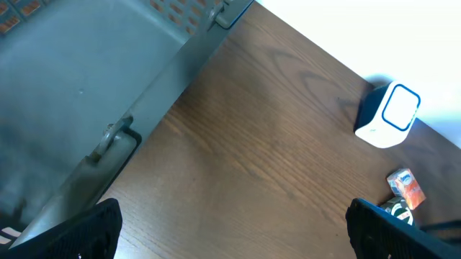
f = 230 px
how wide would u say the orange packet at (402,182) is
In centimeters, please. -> Roughly 5.6 cm.
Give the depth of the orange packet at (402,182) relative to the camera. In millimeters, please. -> 497 mm or so.
